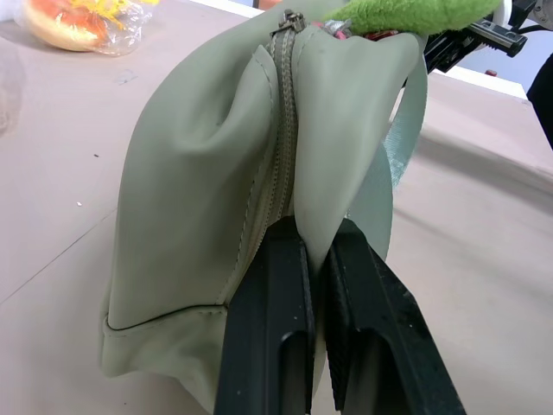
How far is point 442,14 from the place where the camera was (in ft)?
0.327

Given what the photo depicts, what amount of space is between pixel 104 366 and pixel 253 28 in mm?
127

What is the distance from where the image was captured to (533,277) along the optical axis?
26.7cm

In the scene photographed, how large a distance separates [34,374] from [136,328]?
3.77 inches

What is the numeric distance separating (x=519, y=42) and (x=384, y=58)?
190mm

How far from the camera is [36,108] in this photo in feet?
1.030

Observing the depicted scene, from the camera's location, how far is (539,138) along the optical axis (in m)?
0.481

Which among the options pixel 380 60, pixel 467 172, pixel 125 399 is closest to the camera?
pixel 380 60

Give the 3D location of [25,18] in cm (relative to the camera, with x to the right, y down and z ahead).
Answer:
(-29.4, -22.0, 38.5)

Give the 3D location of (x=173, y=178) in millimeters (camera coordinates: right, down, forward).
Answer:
(-27, -8, 86)

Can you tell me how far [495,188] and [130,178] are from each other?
381mm

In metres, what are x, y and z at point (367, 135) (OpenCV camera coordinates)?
(0.020, -0.016, 0.075)

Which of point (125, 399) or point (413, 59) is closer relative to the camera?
point (413, 59)

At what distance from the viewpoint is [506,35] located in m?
0.220

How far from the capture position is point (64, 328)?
6.98 inches

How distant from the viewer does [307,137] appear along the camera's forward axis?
81 mm

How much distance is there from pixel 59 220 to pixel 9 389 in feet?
0.356

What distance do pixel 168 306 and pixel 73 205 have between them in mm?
177

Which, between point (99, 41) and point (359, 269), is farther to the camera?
point (99, 41)

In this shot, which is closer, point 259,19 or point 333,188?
point 333,188

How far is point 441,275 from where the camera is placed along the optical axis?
252mm

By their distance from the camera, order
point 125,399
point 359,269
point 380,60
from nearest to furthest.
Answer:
point 359,269 → point 380,60 → point 125,399

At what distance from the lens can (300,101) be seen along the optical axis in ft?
0.283
